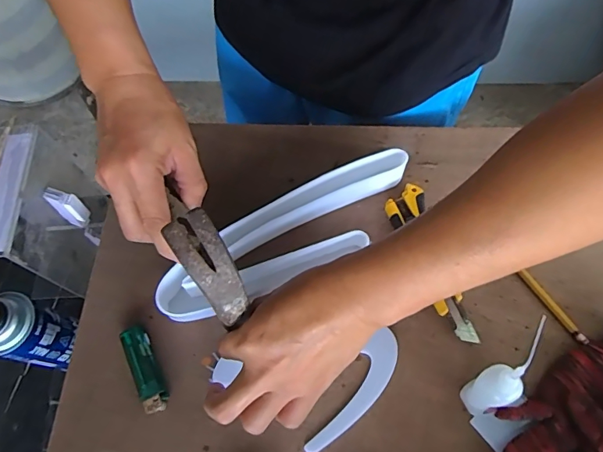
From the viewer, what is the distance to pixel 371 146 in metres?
0.507

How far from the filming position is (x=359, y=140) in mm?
507

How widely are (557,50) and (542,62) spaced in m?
0.056

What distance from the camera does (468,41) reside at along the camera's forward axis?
46.3 cm

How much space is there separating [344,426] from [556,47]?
4.652ft

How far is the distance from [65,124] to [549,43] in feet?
5.134

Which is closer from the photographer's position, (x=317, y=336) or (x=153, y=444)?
(x=317, y=336)

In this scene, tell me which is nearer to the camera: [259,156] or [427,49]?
[427,49]

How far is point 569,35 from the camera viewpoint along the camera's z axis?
1316 mm

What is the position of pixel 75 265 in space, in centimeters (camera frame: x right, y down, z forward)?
(-28.7, 5.1, 56.4)

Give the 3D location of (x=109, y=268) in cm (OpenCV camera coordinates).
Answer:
(-20.0, 4.4, 46.0)

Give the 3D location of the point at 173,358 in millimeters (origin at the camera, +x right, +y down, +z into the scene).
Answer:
(-121, 125, 418)

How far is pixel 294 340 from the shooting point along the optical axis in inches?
12.79

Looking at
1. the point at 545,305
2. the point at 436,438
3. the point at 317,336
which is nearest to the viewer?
the point at 317,336

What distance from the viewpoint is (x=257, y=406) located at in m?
0.331

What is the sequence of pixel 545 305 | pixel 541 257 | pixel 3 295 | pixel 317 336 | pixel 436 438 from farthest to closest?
pixel 3 295 > pixel 545 305 > pixel 436 438 > pixel 317 336 > pixel 541 257

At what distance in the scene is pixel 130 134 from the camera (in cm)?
34.4

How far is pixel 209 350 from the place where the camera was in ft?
1.392

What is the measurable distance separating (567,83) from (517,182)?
1403 millimetres

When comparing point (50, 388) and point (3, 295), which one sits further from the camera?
point (50, 388)

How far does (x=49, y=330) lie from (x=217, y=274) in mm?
313

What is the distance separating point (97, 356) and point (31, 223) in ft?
0.559

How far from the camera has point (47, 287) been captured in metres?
0.673
